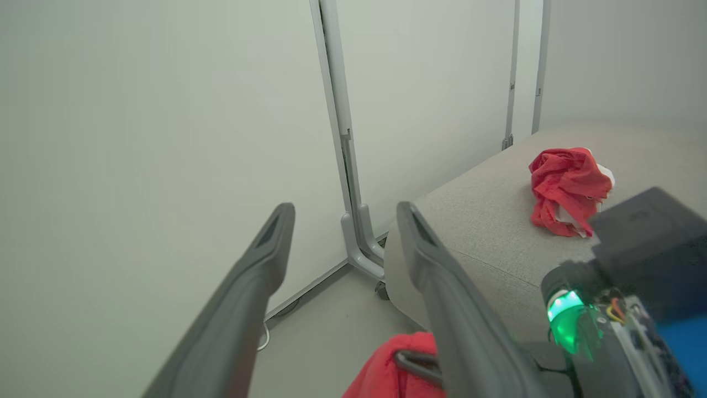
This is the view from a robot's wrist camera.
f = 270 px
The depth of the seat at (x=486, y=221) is 516mm.
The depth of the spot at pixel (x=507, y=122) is 1451mm.
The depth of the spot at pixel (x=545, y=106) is 1302mm.
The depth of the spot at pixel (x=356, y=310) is 816mm.
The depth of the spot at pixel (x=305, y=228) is 780mm.
